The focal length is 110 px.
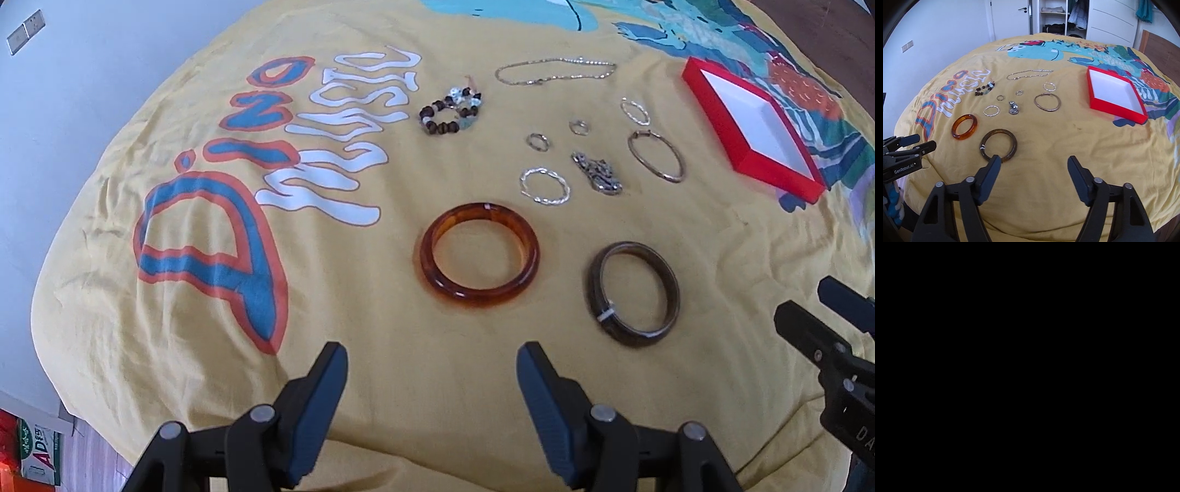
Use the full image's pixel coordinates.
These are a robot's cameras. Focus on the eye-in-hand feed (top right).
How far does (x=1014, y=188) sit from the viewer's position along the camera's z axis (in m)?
0.174

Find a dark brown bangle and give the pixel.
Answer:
(999, 145)

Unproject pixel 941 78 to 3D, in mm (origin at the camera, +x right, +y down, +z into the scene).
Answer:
(-549, -286, 470)

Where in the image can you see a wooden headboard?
(1161, 48)

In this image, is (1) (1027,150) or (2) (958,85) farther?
(2) (958,85)

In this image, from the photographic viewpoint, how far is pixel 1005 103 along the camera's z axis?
0.301 metres

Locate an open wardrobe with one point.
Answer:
(1053,16)

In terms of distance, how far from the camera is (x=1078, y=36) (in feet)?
4.598

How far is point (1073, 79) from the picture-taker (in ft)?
1.198

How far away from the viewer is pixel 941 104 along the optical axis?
30.2 centimetres

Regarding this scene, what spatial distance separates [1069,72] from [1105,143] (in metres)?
0.302

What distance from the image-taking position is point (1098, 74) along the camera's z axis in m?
0.364

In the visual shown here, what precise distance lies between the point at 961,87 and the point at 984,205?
0.410 m

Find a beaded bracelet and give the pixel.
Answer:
[984,89]

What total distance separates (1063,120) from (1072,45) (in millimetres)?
761

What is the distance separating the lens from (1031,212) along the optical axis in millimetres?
149

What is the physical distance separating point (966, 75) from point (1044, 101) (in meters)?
0.401

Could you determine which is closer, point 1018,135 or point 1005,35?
point 1018,135

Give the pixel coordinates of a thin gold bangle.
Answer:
[1047,102]

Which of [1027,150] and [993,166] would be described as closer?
[993,166]

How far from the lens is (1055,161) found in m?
0.202

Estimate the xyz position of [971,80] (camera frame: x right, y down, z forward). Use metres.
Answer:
(-0.255, -0.187, 0.387)

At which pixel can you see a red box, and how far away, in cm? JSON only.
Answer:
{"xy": [1114, 94], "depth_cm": 31.9}
